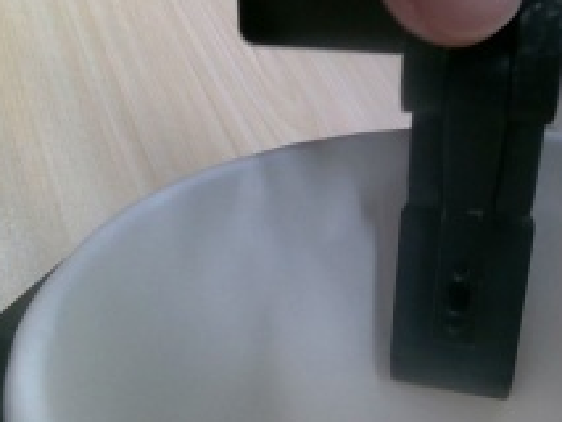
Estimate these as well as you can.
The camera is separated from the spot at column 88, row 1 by 27 cm.
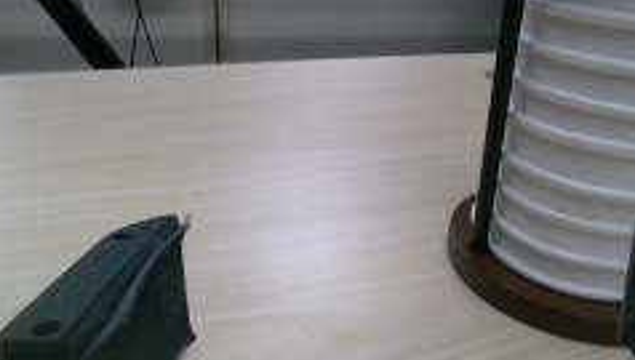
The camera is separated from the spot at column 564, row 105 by 18 cm.
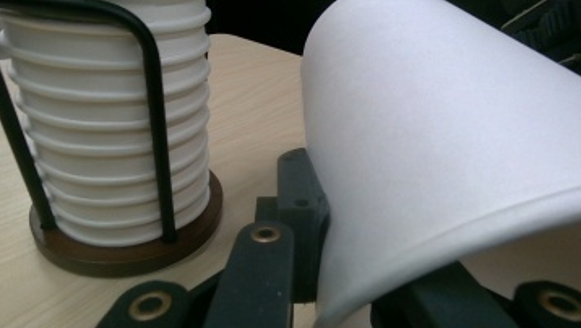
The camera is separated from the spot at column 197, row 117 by 17 cm.
